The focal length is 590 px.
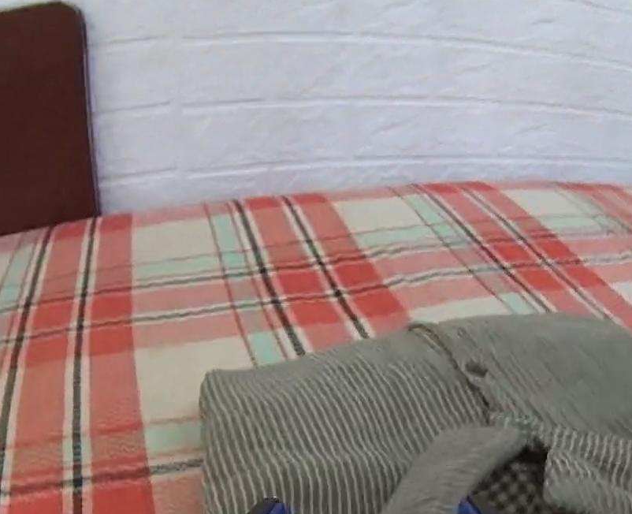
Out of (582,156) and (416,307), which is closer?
(416,307)

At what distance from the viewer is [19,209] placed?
0.60 m

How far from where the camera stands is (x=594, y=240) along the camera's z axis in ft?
1.86

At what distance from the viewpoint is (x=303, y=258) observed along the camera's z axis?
521mm

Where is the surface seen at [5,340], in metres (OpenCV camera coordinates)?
(-0.243, 0.054, 0.412)

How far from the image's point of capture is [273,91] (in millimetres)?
646

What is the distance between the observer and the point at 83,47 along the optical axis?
1.823 ft

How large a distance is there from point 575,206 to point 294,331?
1.298ft

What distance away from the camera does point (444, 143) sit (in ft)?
2.37

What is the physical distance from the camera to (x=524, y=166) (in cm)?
76.3

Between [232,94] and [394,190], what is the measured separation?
0.687ft

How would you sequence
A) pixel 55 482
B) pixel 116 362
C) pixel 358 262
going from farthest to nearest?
1. pixel 358 262
2. pixel 116 362
3. pixel 55 482

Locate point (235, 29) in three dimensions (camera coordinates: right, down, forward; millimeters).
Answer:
(-90, -248, 606)

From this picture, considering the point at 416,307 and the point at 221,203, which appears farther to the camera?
the point at 221,203

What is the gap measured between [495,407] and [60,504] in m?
0.23

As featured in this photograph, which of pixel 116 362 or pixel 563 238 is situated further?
pixel 563 238

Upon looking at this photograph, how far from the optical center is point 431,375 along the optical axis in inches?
11.24

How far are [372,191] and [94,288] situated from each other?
31.7cm

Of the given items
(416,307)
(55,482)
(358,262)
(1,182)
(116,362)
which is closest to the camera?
(55,482)

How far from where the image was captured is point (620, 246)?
1.838ft

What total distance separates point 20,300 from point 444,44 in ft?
1.75

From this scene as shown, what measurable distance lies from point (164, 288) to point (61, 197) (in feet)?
0.74

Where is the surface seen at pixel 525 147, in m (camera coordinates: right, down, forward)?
(0.274, -0.154, 0.752)
